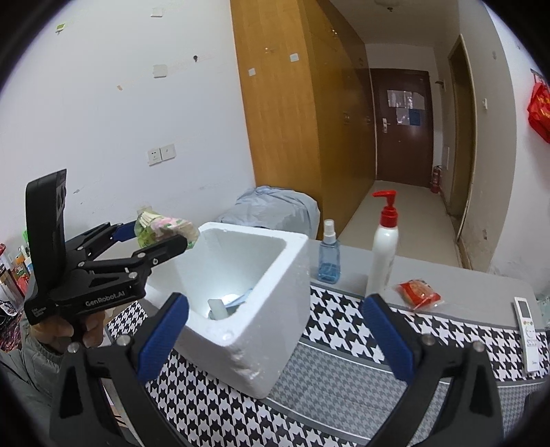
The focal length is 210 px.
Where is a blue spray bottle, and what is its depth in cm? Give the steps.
Pixel: (329, 254)
Edge pixels: (318, 251), (339, 252)
Size in pixels = √((339 - 318)² + (252 - 251)²) = 21 px
Actual size ≈ 4.0 cm
Depth = focal length × actual size / size in pixels = 210 × 4.0 / 21 = 40.0 cm
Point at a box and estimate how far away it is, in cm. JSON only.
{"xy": [275, 309], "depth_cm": 20.1}
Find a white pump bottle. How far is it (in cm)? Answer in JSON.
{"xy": [383, 251], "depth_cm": 28.3}
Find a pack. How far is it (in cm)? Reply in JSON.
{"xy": [165, 229], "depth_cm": 17.4}
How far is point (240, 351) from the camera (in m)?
0.150
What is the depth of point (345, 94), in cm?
159.3
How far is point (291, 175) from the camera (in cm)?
149.9
